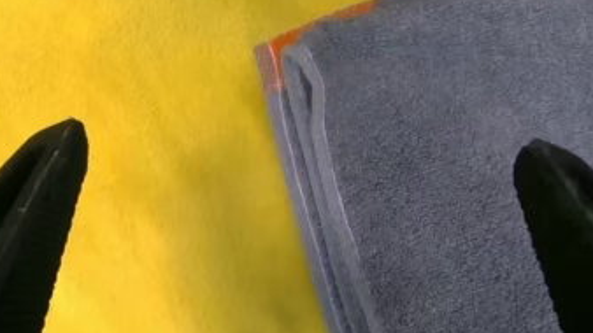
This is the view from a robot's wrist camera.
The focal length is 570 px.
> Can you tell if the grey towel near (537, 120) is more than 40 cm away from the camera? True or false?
false
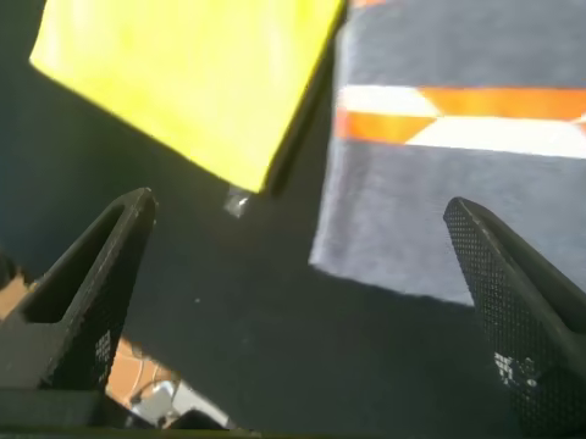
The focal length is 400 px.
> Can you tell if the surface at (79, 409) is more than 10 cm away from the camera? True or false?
false
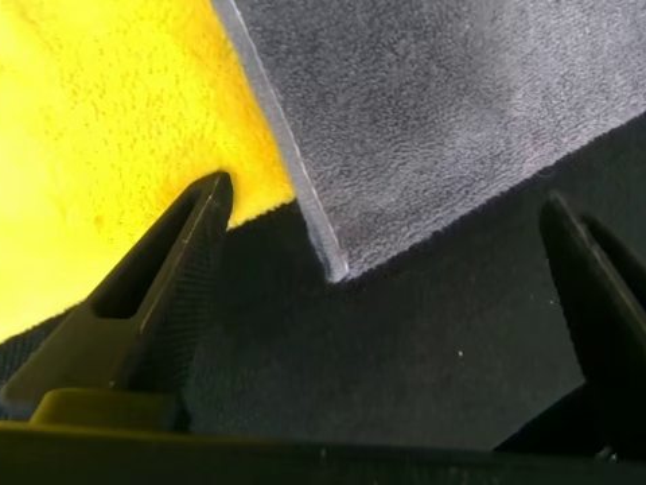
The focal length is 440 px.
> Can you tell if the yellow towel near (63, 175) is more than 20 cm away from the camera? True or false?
false
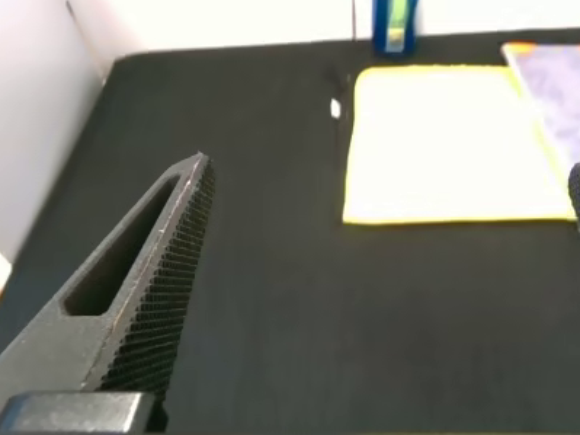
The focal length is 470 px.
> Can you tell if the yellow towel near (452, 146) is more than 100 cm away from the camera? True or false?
false
